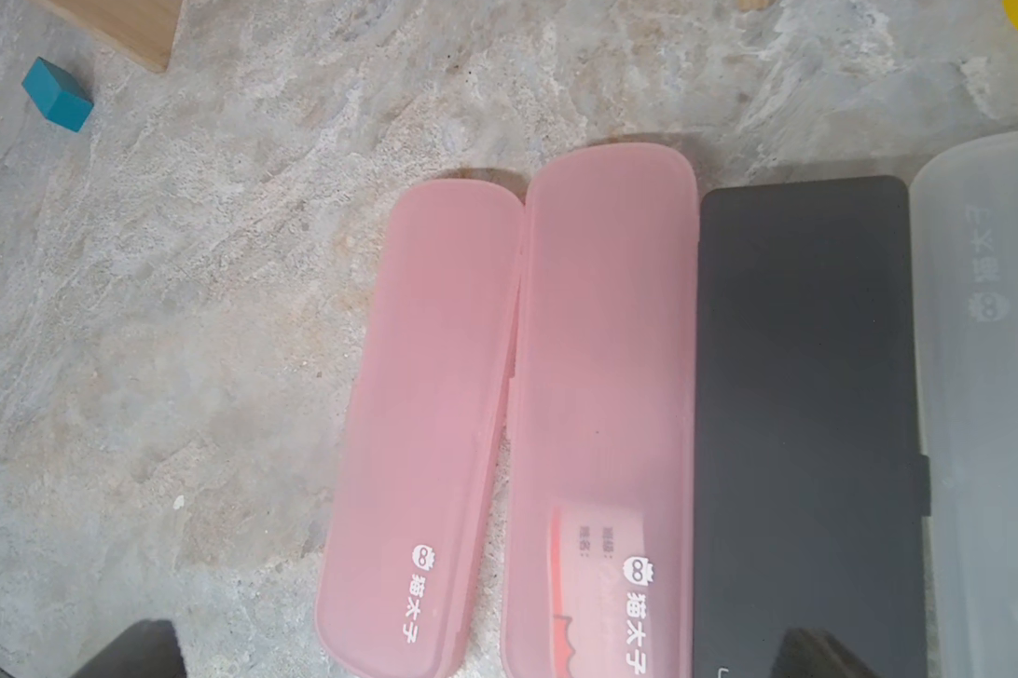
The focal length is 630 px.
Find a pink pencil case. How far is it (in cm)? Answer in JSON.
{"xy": [597, 624], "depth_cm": 24.2}
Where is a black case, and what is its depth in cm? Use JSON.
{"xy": [808, 461], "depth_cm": 21.9}
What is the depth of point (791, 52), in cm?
26.5
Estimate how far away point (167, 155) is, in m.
0.432
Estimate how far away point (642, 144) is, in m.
0.269
